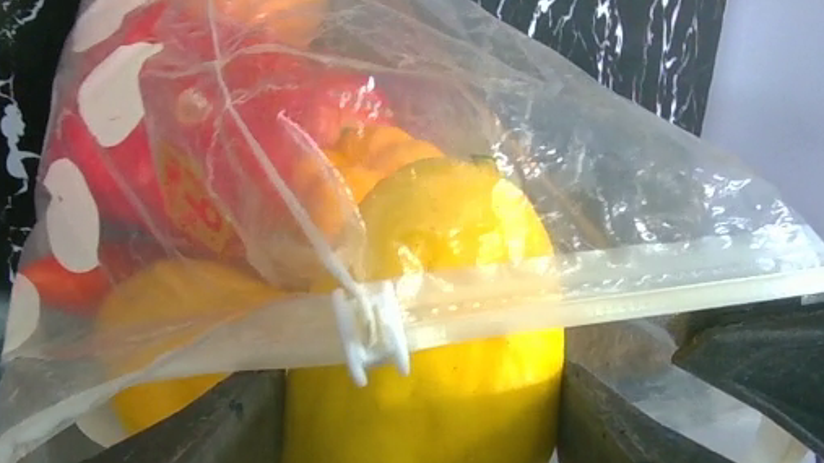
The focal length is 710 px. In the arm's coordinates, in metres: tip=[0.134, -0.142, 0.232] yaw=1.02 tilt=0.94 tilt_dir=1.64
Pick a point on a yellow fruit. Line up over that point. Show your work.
Yellow fruit: at (413, 452)
Spot straight below the gripper: (21, 195)
Offset right in the picture ~ -0.023 m (as if seen from straight overhead; perspective puts the point's pixel right of the landing spot)
Offset up in the picture ~ 0.001 m
Picture right, in the arm's axes = (cos(yaw), sin(yaw)) = (cos(1.02), sin(1.02)) = (0.523, 0.852)
Picture up, in the arm's axes = (-sin(yaw), cos(yaw)) = (-0.852, 0.523)
Move = offset right * picture right + offset up * picture up = -0.023 * (0.523, 0.852) + 0.001 * (-0.852, 0.523) = (-0.013, -0.019) m
New position = tip + move = (0.134, -0.142) + (-0.013, -0.019) = (0.121, -0.161) m
Length of the move = sqrt((-0.013)**2 + (-0.019)**2) = 0.023 m
Lined up already (within 0.02 m)? 0.023 >= 0.02, so no
